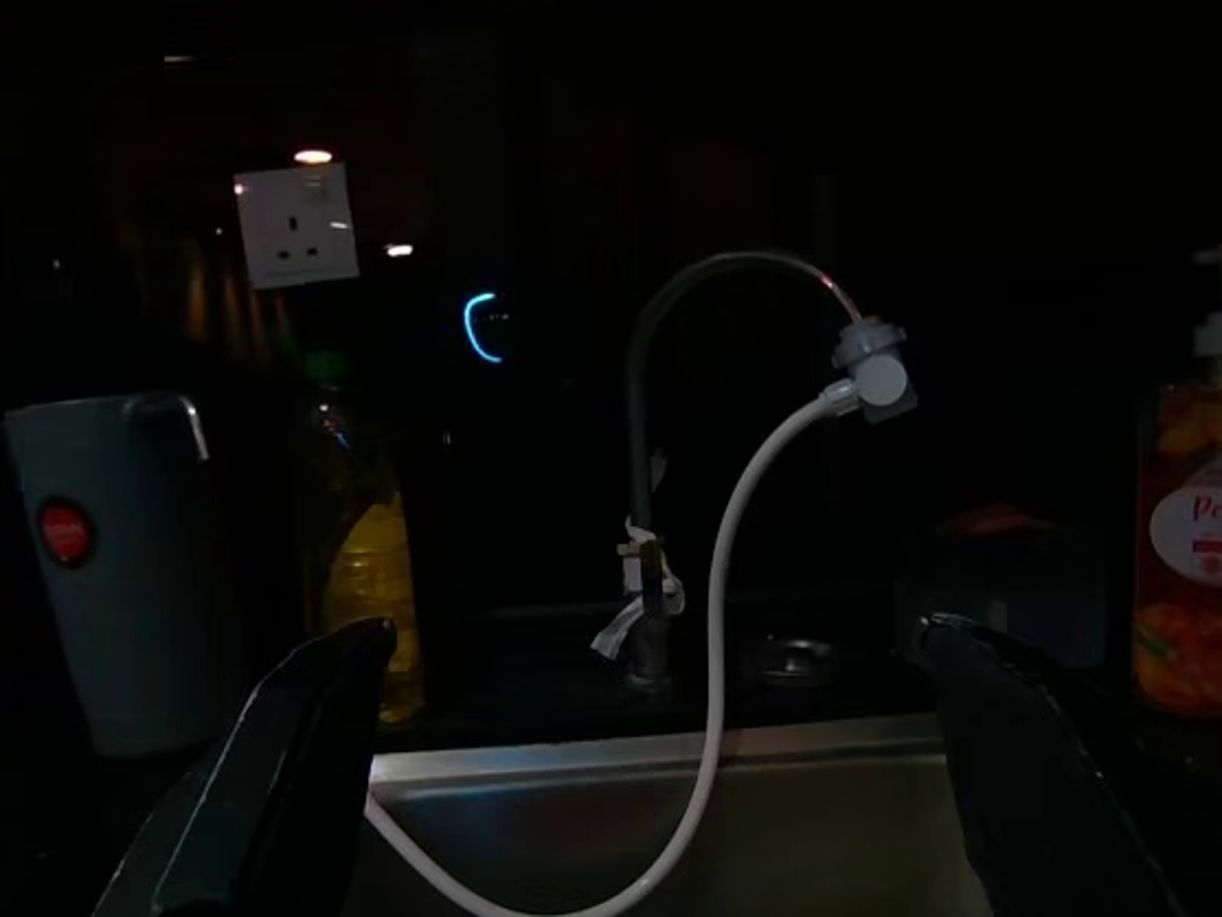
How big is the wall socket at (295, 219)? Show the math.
Real span ≈ 7.8 cm
Edges: (289, 169), (304, 280)
Span in the image = √((304 - 289)² + (280 - 169)²) = 112 px
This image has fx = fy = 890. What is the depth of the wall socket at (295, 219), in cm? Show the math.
Distance from the camera = focal length × real span / span in the image = 890 × 7.8 / 112 = 62.0 cm
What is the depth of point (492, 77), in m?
0.62
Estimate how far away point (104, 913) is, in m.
0.06
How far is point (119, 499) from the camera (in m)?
0.55
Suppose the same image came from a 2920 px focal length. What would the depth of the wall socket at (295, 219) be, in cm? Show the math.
Distance from the camera = focal length × real span / span in the image = 2920 × 7.8 / 112 = 203.4 cm
